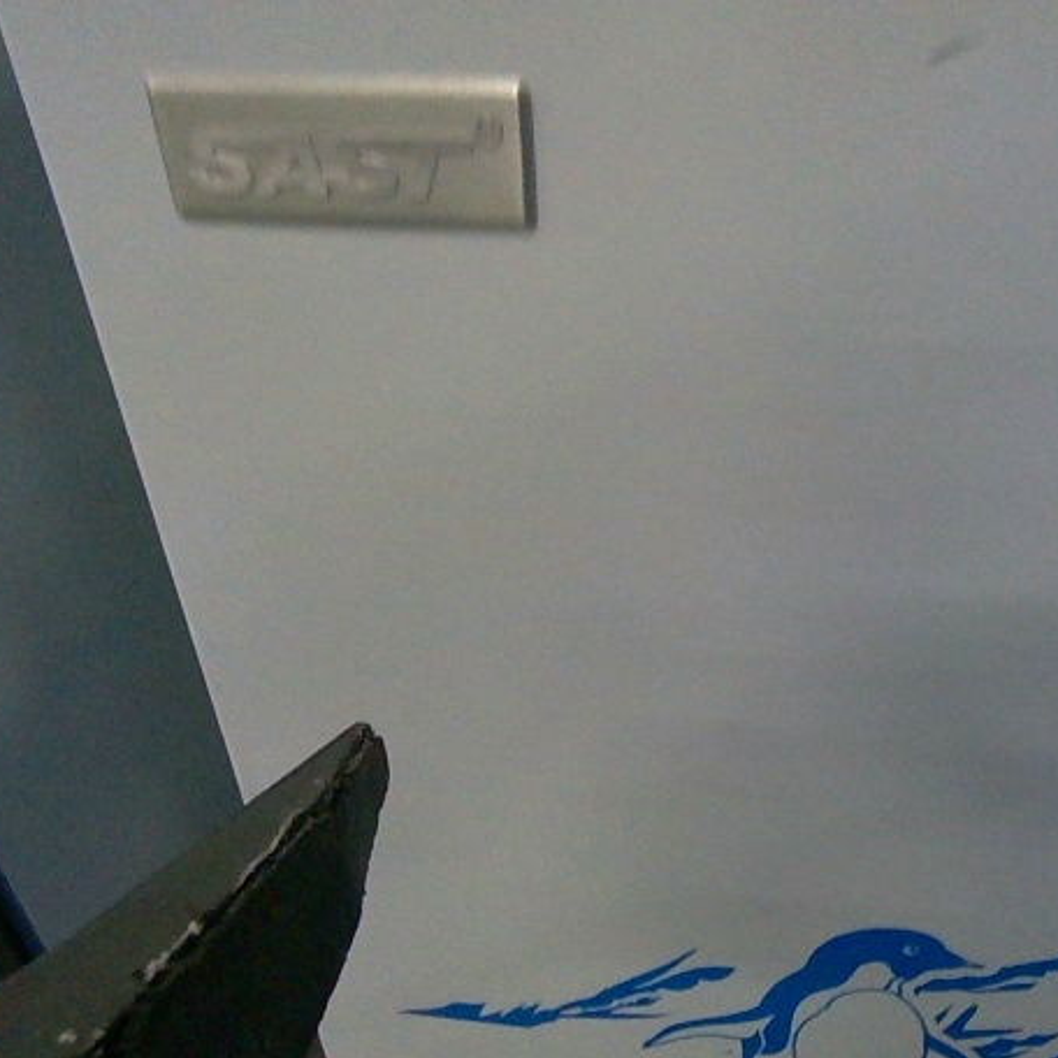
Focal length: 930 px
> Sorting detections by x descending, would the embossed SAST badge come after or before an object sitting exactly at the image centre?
after
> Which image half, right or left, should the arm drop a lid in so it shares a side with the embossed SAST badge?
left
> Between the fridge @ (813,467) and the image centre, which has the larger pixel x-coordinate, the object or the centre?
the object
